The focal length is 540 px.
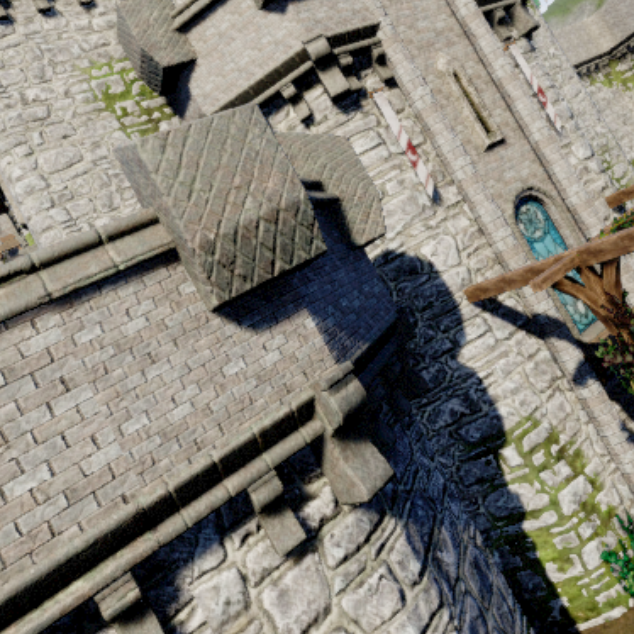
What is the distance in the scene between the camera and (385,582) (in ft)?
21.6

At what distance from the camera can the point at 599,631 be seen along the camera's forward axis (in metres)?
12.5

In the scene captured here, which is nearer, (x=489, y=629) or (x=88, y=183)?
(x=489, y=629)

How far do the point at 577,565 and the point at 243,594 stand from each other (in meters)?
9.53

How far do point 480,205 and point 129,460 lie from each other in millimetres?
9603

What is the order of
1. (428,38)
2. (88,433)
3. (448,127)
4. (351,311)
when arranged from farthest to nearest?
(428,38)
(448,127)
(351,311)
(88,433)

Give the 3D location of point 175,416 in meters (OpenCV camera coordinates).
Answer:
(-1.34, 0.92, 5.69)

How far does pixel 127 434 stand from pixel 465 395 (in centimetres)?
873

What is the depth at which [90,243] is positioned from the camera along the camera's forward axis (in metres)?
5.65

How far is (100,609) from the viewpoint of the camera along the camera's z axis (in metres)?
5.42

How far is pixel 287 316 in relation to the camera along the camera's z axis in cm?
623

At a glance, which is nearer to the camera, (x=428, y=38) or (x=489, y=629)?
(x=489, y=629)

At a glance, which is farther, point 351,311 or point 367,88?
point 367,88

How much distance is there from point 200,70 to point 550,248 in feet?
32.2

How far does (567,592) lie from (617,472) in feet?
9.49

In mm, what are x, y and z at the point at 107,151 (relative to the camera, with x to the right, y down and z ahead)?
(-5145, -4176, 13651)

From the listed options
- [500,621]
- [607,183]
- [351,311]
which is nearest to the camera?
[351,311]

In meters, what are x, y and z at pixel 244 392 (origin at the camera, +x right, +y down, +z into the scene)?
(-0.72, 0.74, 5.95)

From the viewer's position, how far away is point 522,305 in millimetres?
12760

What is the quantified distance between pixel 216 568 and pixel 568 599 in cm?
1018

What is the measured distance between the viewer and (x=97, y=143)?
13607 mm

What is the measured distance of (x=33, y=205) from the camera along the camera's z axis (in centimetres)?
1313

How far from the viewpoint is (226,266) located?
5.51 meters
